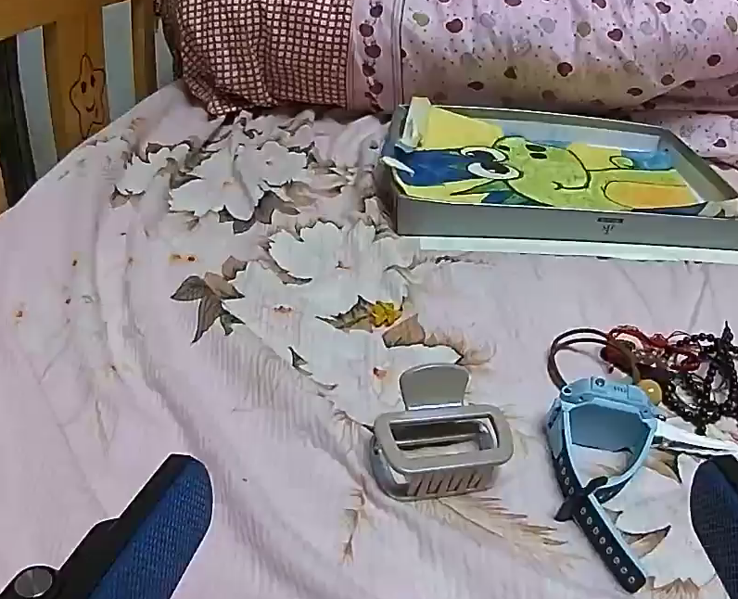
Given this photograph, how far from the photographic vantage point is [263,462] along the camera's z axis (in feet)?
0.869

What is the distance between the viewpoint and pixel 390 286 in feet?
1.300

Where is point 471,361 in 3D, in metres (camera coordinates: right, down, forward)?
(0.060, 0.037, 0.332)

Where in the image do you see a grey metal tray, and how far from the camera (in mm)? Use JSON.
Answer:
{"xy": [573, 230], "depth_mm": 457}

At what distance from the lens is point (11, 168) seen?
145.3 centimetres

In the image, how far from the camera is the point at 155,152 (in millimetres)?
563

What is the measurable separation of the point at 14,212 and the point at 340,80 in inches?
16.03

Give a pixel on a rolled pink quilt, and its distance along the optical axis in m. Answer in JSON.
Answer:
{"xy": [536, 17], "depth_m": 0.580}

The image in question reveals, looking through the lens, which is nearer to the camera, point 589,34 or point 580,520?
point 580,520

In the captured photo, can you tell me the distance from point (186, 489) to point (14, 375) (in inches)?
9.91

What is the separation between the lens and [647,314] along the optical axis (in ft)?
1.242

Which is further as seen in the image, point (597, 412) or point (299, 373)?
point (299, 373)

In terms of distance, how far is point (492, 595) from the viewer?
205mm

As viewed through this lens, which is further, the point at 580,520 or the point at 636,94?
the point at 636,94

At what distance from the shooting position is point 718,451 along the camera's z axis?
0.264 metres

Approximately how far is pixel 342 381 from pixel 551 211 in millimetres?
243

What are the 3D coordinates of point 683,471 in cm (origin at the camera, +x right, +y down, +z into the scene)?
(16.5, 9.3, 26.1)

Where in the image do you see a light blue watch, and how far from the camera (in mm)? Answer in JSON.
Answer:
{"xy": [601, 452], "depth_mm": 277}

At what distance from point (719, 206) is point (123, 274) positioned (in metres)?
0.490

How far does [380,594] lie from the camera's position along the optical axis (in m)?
0.208
